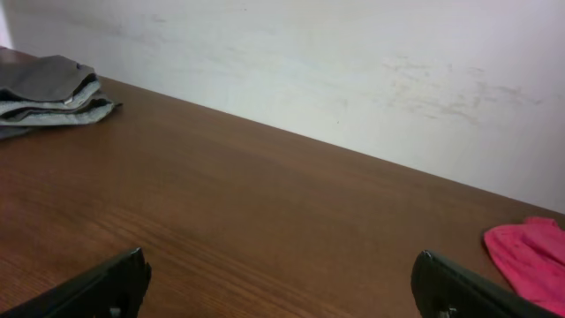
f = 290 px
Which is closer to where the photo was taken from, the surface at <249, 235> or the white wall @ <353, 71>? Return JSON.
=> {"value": "surface at <249, 235>"}
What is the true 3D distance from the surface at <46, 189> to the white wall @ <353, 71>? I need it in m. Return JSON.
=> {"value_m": 0.525}
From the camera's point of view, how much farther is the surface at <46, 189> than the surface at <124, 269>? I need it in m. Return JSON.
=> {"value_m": 0.275}
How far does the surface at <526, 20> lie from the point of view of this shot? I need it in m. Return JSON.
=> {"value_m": 0.443}
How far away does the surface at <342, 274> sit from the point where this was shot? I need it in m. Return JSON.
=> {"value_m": 0.321}
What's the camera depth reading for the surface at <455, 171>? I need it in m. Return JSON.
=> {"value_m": 0.573}
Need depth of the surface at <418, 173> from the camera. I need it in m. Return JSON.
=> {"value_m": 0.579}
